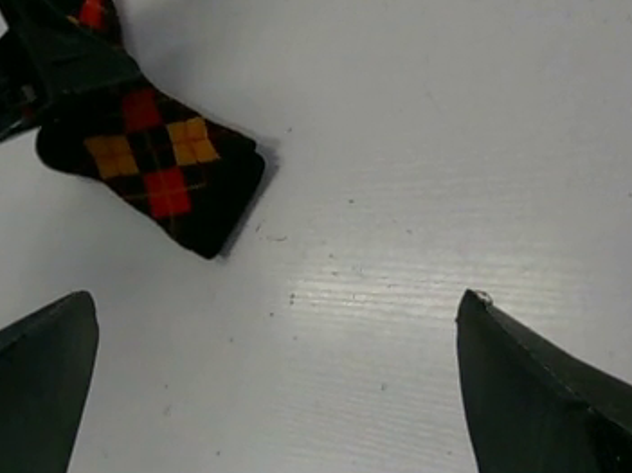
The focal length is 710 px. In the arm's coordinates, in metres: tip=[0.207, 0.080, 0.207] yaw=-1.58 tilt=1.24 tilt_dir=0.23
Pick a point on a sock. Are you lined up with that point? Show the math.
Sock: pixel (182, 168)
Where the gripper would land if lowered vertically: (558, 374)
Gap right in the image: about -0.215 m
Gap up in the image: about 0.138 m
Image right, in the arm's axes = (cos(yaw), sin(yaw)) = (cos(-1.58), sin(-1.58)) = (-0.009, -1.000)
Image up, in the arm's axes = (-sin(yaw), cos(yaw)) = (1.000, -0.009)
Move = gap right * image right + gap up * image up = -0.215 * (-0.009, -1.000) + 0.138 * (1.000, -0.009) = (0.140, 0.214) m
Target = tip + move = (0.207, 0.080) + (0.140, 0.214) = (0.347, 0.294) m
Distance to move = sqrt(0.140^2 + 0.214^2) = 0.256 m
Lined up (within 0.02 m)? 0.256 >= 0.02, so no
